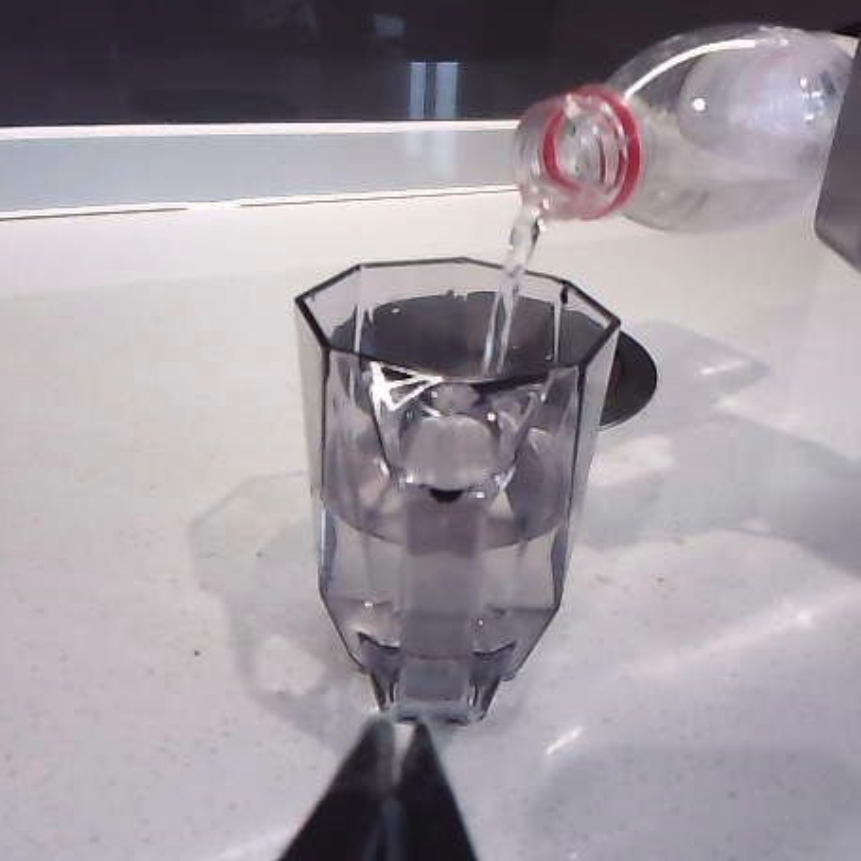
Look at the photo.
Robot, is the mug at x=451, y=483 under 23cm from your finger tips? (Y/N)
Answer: Y
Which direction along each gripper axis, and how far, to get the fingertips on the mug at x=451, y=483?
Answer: right by 0.1cm, down by 2.5cm, forward by 9.0cm
